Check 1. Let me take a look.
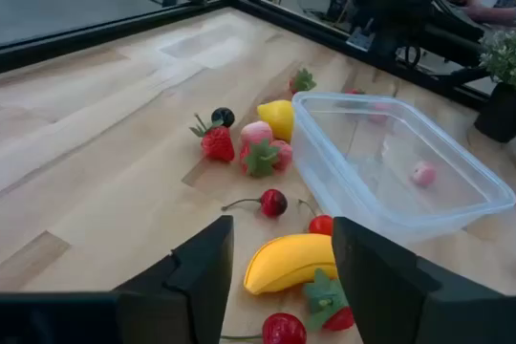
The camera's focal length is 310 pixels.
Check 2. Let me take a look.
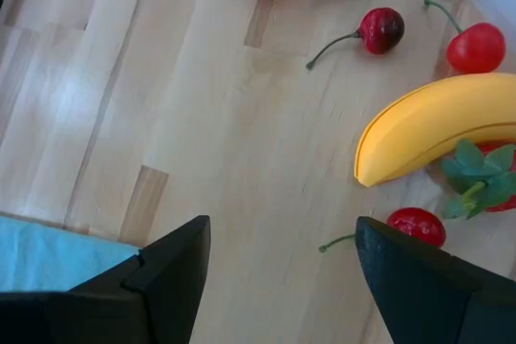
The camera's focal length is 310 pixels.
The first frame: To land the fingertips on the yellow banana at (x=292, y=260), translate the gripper 1 inch to the right, 3 inches down and 3 inches forward.
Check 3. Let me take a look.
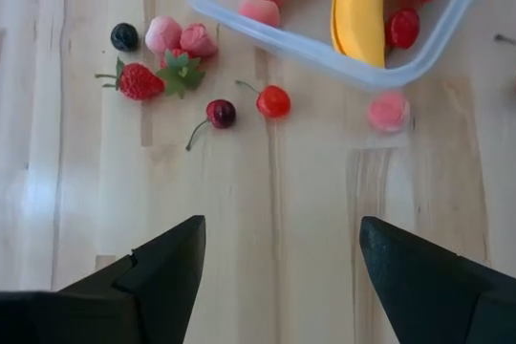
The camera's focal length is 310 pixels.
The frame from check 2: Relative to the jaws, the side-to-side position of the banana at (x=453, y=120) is 3 inches to the right.
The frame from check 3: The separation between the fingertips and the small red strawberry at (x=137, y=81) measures 8 inches.
